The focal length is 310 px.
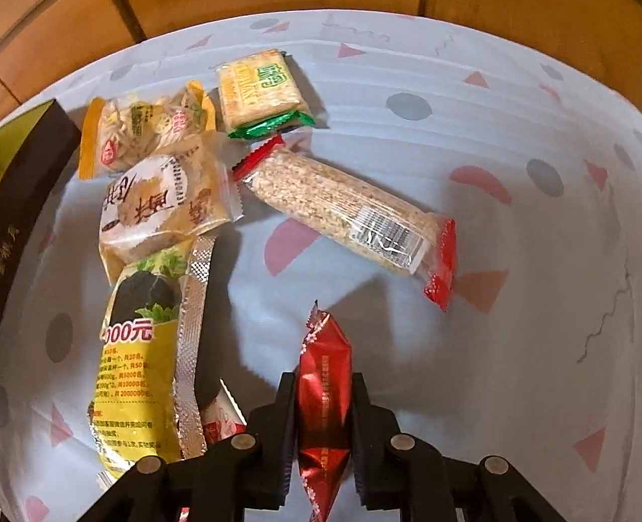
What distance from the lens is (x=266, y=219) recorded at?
0.157 meters

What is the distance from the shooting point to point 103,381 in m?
0.095

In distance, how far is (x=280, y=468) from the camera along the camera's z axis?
0.061 meters

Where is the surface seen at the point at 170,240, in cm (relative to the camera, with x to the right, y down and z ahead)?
(-7.0, -1.1, 13.5)

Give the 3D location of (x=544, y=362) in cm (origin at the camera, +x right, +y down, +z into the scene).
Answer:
(11.0, 4.6, 11.7)

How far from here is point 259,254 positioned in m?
0.149

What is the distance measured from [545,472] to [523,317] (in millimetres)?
81

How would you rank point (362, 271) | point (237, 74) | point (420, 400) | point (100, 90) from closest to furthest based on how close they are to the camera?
point (420, 400)
point (362, 271)
point (237, 74)
point (100, 90)

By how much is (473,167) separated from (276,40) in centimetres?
21.2

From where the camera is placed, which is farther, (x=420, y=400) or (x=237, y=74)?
(x=237, y=74)

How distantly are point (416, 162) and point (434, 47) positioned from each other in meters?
0.160

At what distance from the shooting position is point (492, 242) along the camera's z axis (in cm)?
14.3

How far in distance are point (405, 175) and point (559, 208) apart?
0.103 meters

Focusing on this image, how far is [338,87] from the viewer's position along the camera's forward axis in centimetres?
19.7

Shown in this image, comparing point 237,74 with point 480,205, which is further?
point 237,74

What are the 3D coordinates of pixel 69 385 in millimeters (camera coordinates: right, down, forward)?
(-149, 67, 127)

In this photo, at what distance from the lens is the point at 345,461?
81mm

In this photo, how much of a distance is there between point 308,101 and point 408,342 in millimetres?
164

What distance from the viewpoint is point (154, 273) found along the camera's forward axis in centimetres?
12.4

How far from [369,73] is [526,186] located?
0.137m

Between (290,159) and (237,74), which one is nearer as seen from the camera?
(290,159)

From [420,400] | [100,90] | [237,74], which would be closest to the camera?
[420,400]

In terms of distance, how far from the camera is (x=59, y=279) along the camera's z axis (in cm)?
15.6
